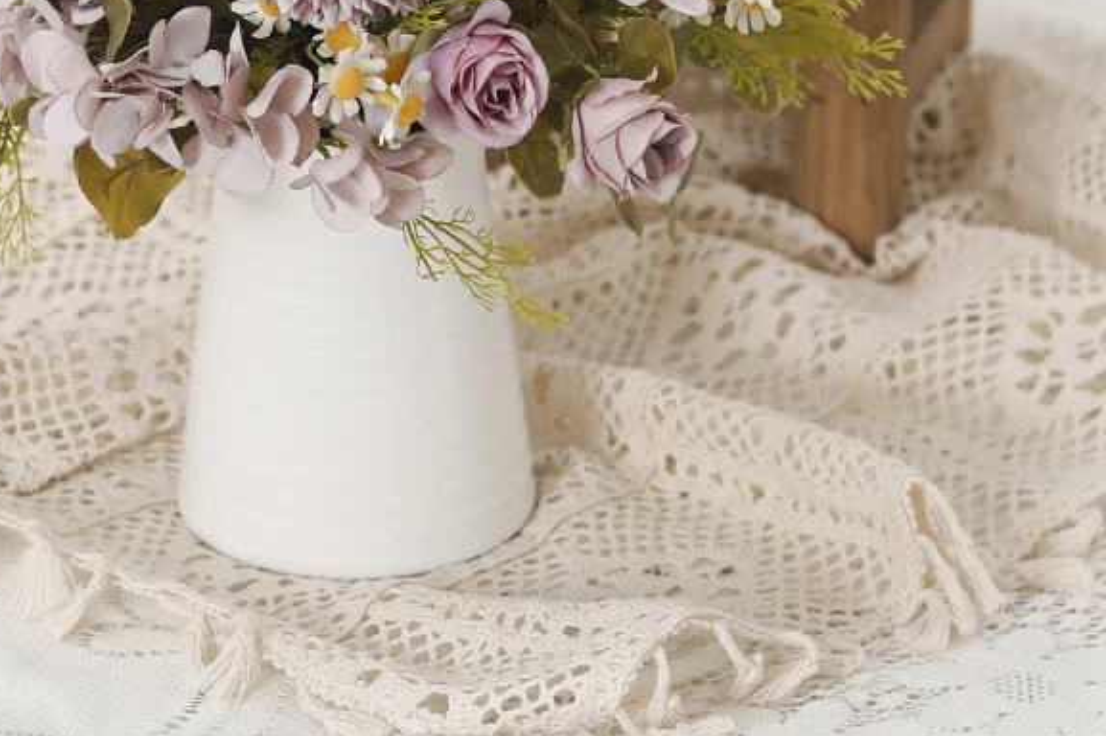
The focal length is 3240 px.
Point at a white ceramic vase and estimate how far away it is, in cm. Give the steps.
Pixel: (349, 397)
Opposite edges: (284, 175), (403, 574)
Span in pixels = √((403 - 284)² + (574 - 175)²) = 416 px
Physical span ≈ 14.1 cm
Depth = focal length × physical span / span in pixels = 3240 × 14.1 / 416 = 109.8 cm
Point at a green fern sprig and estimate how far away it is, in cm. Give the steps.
Pixel: (476, 263)
Opposite edges: (405, 221), (564, 321)
Span in pixels = √((564 - 405)² + (321 - 221)²) = 188 px
Physical span ≈ 6.1 cm
Depth = focal length × physical span / span in pixels = 3240 × 6.1 / 188 = 105.1 cm
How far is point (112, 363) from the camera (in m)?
1.231
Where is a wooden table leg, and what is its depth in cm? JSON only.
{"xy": [880, 129], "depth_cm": 133.4}
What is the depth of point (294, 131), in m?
0.984
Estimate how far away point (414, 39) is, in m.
0.990
